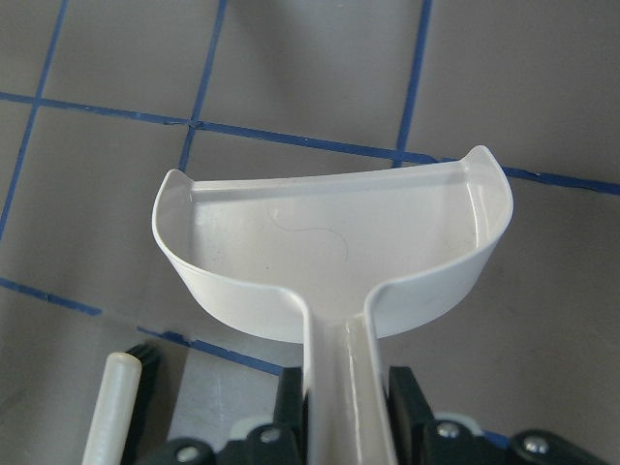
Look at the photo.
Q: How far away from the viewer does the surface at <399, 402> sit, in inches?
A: 5.3
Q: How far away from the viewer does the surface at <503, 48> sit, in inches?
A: 17.2
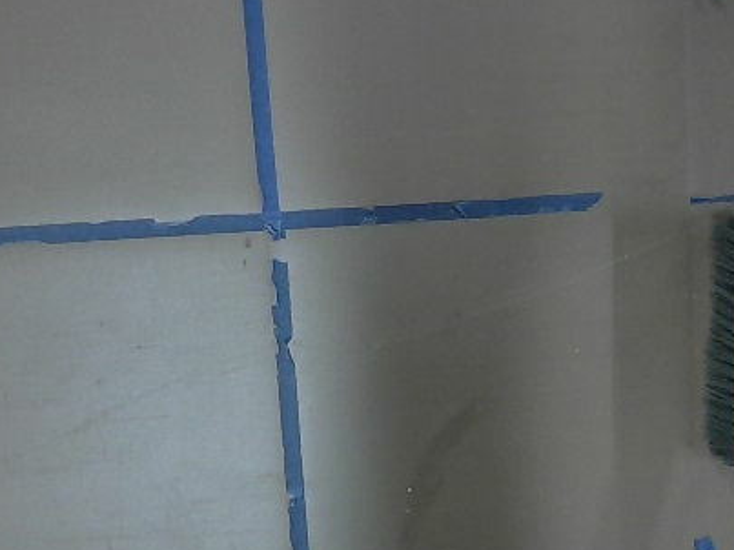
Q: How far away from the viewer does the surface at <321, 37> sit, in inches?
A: 18.2
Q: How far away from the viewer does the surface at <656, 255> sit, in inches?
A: 18.7
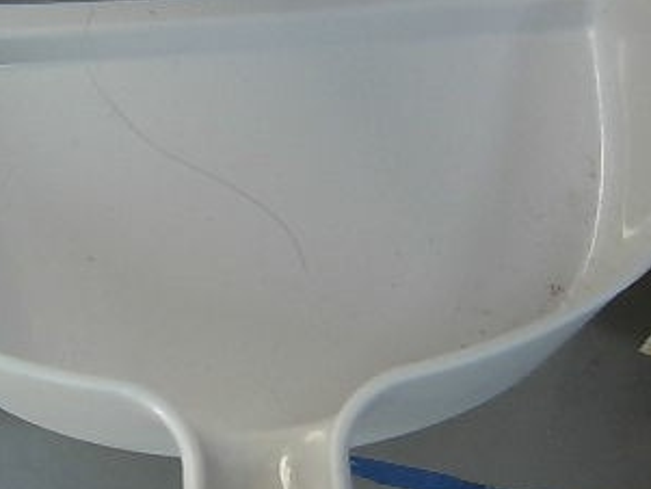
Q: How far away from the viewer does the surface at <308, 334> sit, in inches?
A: 8.2
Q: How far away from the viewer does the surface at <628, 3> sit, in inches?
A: 9.1
